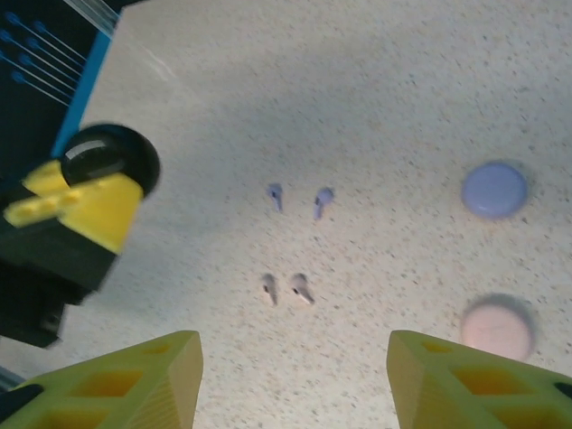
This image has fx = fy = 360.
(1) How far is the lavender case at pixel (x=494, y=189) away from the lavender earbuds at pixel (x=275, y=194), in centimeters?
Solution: ~22.4 centimeters
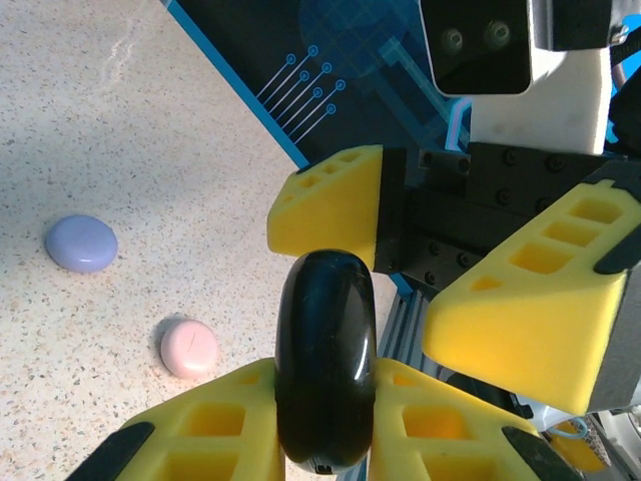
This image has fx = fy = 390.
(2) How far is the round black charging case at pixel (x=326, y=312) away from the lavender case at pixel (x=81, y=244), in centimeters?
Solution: ~28.9 centimeters
